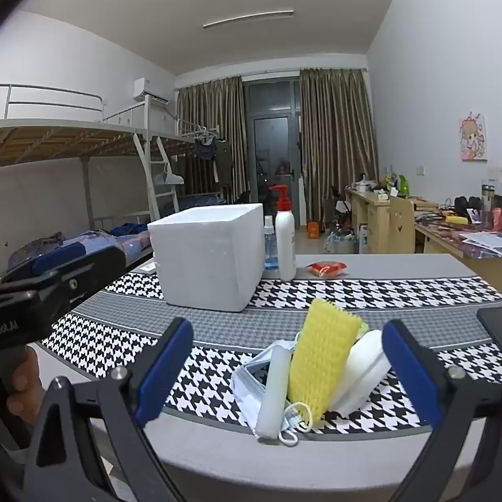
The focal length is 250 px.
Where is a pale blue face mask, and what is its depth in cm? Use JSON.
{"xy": [252, 385], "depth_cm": 22.1}
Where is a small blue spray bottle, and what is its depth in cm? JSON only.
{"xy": [270, 242], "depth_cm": 57.0}
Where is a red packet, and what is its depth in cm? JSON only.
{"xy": [327, 267], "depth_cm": 51.7}
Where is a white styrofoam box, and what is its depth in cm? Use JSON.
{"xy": [209, 255], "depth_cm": 37.5}
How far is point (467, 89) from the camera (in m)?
0.997
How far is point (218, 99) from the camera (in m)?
3.447
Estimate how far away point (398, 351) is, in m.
0.090
